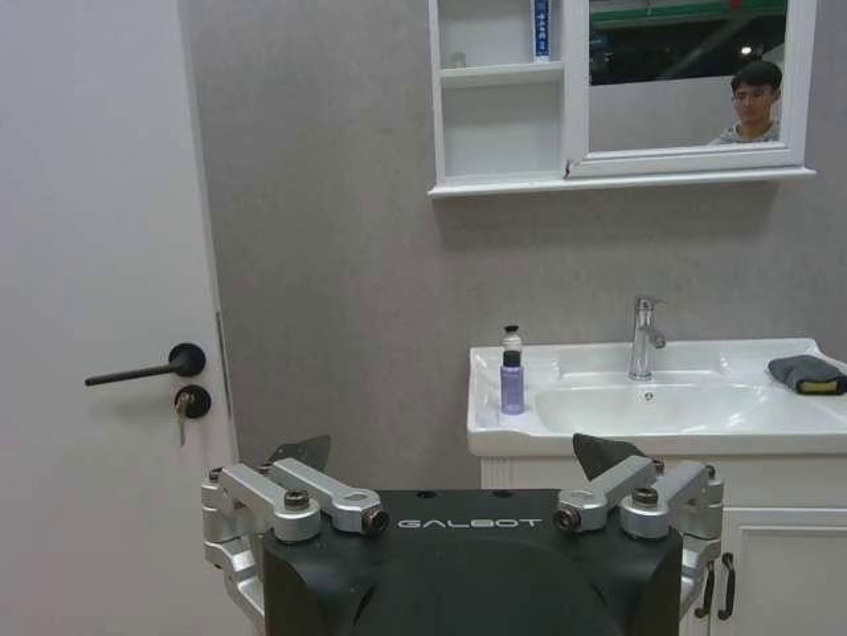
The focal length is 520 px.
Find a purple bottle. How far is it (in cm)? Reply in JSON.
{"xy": [510, 371], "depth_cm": 101.0}
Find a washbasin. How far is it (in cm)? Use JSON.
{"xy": [712, 400], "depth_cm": 114.2}
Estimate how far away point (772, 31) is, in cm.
104.7
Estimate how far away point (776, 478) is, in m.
0.834
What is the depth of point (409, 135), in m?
1.232
